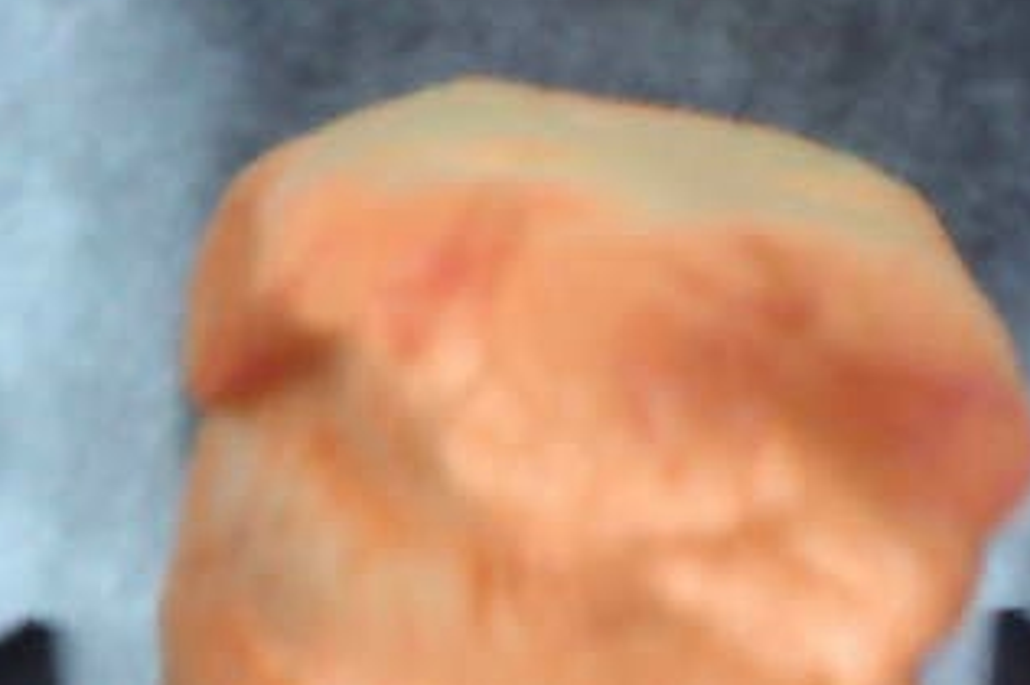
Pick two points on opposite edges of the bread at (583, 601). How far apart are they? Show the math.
Actual span ≈ 5.1 cm
Opposite edges: (172, 584), (960, 618)
Span in the image = √((960 - 172)² + (618 - 584)²) = 789 px
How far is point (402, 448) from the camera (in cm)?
8.8
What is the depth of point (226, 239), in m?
0.098
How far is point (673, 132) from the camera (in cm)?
9.8
